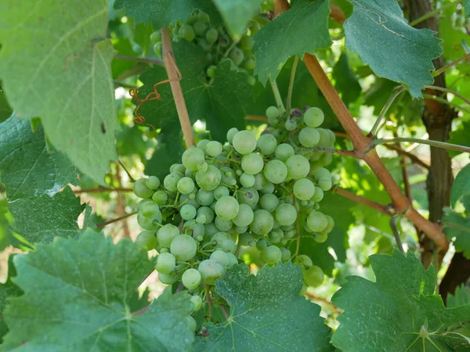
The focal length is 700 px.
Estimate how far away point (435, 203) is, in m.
0.568
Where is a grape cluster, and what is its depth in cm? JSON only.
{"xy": [238, 202], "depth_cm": 40.8}
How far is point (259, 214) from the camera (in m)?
0.408
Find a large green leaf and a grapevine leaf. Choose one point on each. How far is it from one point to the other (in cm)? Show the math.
Large green leaf: at (47, 217), depth ≈ 43.2 cm
Grapevine leaf: at (198, 93), depth ≈ 53.3 cm
Offset in the image plane ≈ 12.4 cm
Depth offset = 53.3 - 43.2 = 10.1 cm
Distance = sqrt(offset in the image plane^2 + depth offset^2) = sqrt(12.4^2 + 10.1^2) = 16.0 cm
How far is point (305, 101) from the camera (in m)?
0.569
